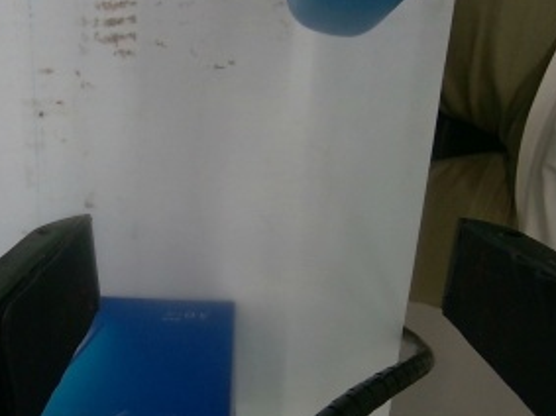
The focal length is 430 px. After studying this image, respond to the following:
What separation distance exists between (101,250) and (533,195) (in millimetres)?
387

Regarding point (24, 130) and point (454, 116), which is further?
point (454, 116)

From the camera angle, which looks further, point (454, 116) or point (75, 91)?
point (454, 116)

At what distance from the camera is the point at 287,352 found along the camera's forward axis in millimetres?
360

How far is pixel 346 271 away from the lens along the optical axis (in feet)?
1.146

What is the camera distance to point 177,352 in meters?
0.265

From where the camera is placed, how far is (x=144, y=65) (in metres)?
0.302

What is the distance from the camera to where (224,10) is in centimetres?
30.0

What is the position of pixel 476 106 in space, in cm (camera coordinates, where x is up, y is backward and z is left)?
(10.6, -47.3, -20.6)

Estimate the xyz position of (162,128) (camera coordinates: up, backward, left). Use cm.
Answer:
(6.0, -31.2, 8.7)

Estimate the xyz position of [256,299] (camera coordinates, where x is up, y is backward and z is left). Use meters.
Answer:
(-0.074, -0.347, 0.018)

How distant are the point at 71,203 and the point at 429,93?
0.282 m

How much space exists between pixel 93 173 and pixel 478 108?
1.286ft

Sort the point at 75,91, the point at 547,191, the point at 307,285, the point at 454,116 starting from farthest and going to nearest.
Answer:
the point at 454,116
the point at 547,191
the point at 307,285
the point at 75,91

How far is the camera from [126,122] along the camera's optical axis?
30.8 centimetres

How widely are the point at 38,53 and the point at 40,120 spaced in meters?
0.048

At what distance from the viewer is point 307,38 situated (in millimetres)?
309

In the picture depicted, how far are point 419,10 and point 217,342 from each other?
27.1 centimetres

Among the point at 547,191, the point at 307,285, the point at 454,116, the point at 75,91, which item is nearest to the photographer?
the point at 75,91

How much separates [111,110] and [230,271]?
155 mm

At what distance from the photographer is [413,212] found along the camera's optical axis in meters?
0.343

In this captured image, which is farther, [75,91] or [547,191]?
[547,191]

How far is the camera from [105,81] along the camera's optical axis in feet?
0.988
